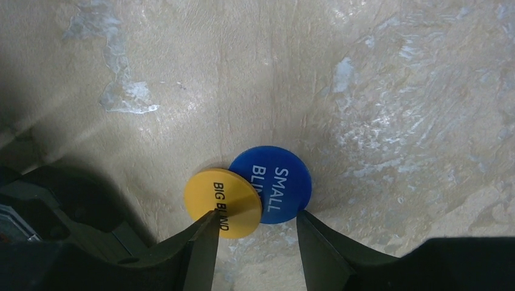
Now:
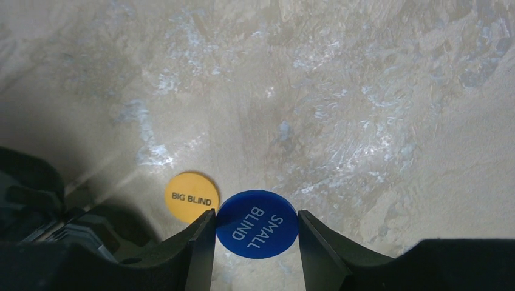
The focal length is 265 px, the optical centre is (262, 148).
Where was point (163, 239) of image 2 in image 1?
[142, 219]
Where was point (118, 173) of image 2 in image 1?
[77, 121]
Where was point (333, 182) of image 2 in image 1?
[406, 165]
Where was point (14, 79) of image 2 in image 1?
out of view
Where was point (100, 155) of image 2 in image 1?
[47, 90]
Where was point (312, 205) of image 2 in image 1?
[365, 196]
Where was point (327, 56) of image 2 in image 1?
out of view
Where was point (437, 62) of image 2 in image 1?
out of view
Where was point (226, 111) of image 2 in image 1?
[250, 32]
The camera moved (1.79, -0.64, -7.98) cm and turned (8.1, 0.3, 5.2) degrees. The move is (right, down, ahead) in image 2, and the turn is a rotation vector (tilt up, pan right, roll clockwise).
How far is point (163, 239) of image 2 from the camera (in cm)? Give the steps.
Same point in image 1: (142, 219)
Lens distortion: small
Without the rotation = (142, 219) rotated by (-8.1, -0.3, -5.2) degrees = (143, 273)
Shift in y = 273 - 239 = 34 px
Pixels from centre = 273 - 148 = 125 px
Depth = (focal length * move down - pixels from centre * move ahead) / shift = (265 * (-0.64) - 125 * (-7.98)) / 34 = (-169.6 - (-997.5)) / 34 = 827.9 / 34 = 24.3 cm
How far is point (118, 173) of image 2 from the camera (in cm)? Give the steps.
Same point in image 1: (77, 121)
Lens distortion: small
Without the rotation = (77, 121) rotated by (-8.1, -0.3, -5.2) degrees = (75, 175)
Shift in x = 75 - 118 = -43 px
Pixels from centre = 75 - 262 = -187 px
Depth = (focal length * move right - pixels from centre * move ahead) / shift = (265 * 1.79 - (-187) * (-7.98)) / (-43) = (474.35 - 1492.26) / (-43) = -1017.91 / (-43) = 23.7 cm
